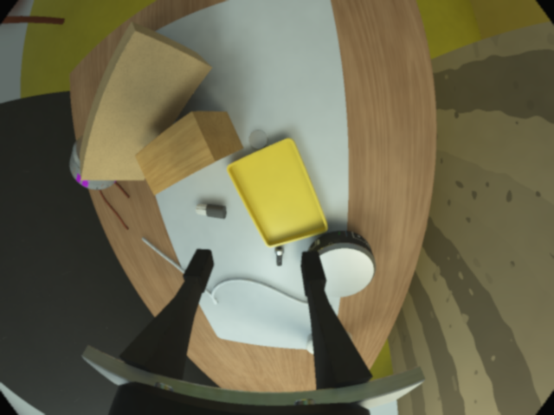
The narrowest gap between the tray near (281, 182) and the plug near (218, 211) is 2.8 cm.
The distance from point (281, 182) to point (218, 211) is 8.3 cm.
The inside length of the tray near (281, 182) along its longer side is 10.5 cm.
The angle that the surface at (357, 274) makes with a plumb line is 90°.
